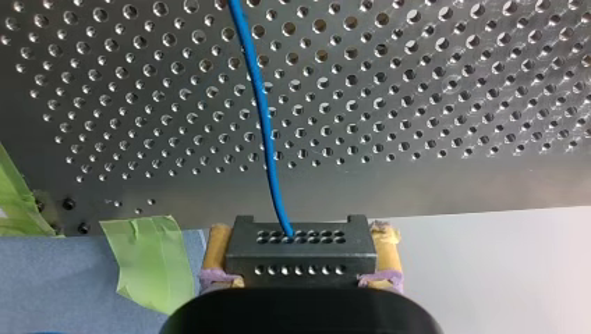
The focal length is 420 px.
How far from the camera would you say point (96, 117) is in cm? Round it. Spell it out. Thirty-two centimetres
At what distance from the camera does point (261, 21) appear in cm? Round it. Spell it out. Twenty-seven centimetres
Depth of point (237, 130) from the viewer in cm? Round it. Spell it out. Thirty-two centimetres
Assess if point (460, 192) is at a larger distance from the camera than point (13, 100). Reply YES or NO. YES
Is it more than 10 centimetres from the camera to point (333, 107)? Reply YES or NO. YES
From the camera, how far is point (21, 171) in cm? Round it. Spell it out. Thirty-five centimetres
